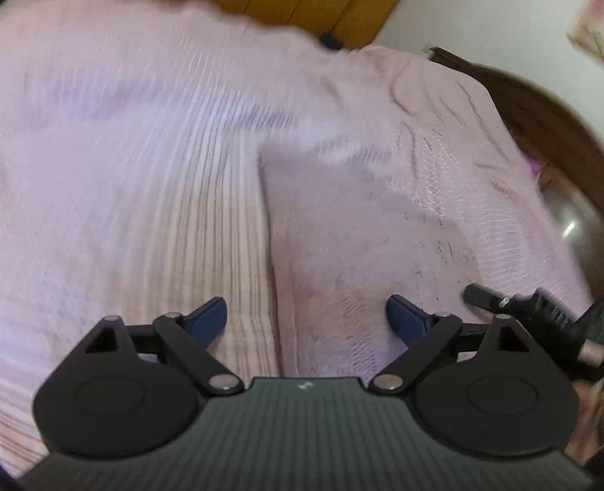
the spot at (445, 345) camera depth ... 0.076 m
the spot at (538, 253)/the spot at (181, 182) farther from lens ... The spot at (538, 253)
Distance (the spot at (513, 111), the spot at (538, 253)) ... 1.067 m
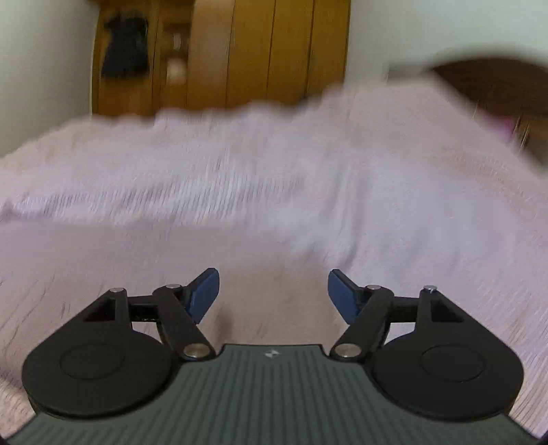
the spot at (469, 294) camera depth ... 0.252 m
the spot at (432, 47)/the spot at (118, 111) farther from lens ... The spot at (118, 111)
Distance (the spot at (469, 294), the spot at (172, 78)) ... 3.133 m
